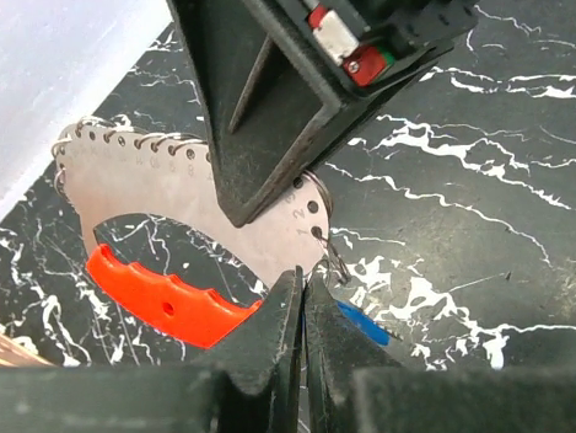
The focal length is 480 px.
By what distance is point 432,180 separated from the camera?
30.6 cm

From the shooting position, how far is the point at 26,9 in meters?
0.526

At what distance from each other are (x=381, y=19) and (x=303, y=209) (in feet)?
0.243

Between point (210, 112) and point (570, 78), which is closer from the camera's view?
point (210, 112)

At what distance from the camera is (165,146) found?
189 millimetres

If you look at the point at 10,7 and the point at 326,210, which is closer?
the point at 326,210

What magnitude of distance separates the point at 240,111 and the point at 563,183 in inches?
8.18

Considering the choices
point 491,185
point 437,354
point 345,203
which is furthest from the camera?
point 345,203

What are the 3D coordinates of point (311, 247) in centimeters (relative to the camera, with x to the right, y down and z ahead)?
(0.8, 1.1, 16.1)

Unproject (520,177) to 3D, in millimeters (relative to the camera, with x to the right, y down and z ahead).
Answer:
(137, -23, 278)

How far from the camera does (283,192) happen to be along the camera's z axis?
162 mm

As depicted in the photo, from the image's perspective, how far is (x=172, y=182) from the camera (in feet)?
0.631

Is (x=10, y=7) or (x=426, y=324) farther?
(x=10, y=7)

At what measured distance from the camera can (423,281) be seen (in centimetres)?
27.6

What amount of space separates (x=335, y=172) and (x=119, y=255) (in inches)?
8.00

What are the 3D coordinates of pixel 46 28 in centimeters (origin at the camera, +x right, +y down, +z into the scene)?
(-26.6, -20.6, 54.2)

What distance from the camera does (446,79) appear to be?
342mm

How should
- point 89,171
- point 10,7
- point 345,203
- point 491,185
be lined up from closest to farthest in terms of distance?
point 89,171, point 491,185, point 345,203, point 10,7

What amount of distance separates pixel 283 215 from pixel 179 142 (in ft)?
0.169

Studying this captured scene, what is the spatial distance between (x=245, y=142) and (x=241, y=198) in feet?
0.069

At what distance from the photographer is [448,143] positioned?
12.35 inches

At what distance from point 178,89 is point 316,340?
45.9 cm

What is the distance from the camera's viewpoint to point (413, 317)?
267 mm
